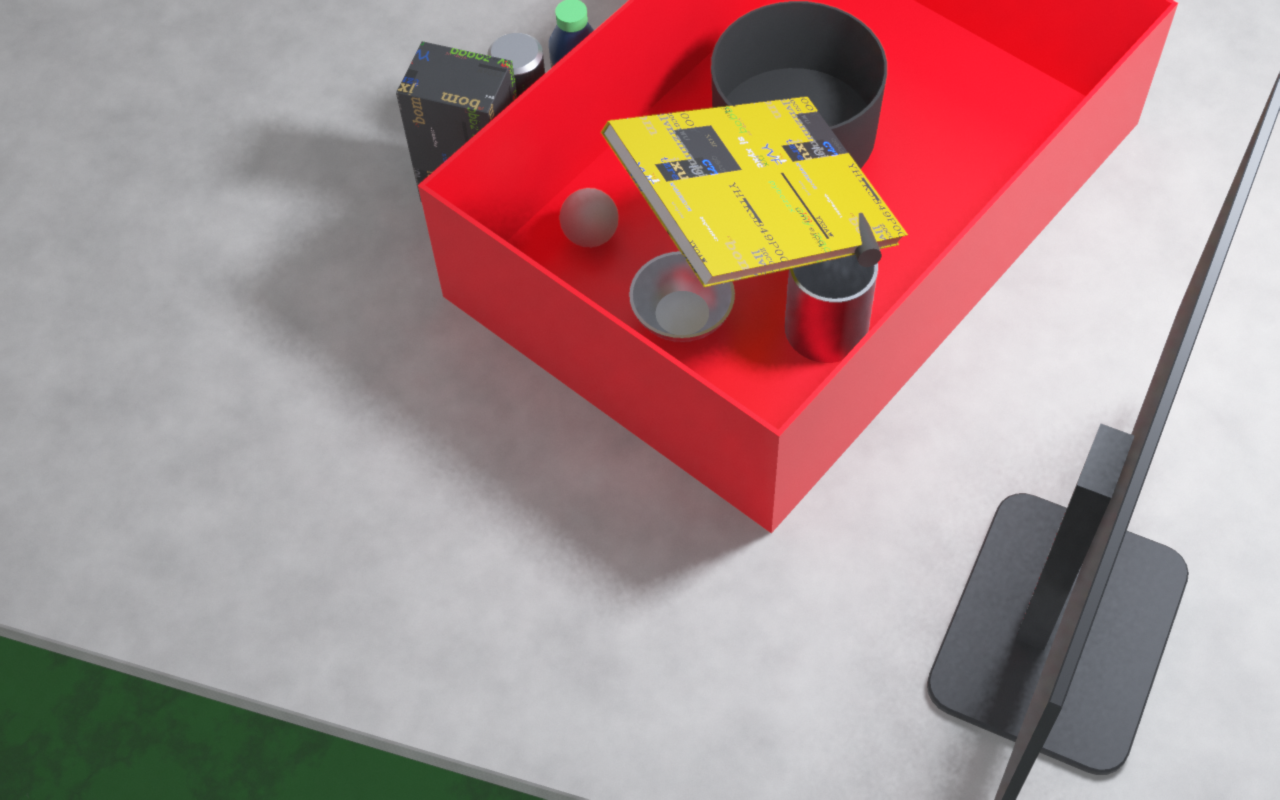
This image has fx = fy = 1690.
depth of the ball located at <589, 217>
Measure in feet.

around 5.3 feet

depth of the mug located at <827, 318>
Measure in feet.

around 5.0 feet

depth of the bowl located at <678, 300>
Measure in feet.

around 5.3 feet

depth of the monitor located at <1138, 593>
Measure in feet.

around 4.7 feet

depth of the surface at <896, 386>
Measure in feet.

around 5.1 feet

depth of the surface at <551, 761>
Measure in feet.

around 4.5 feet

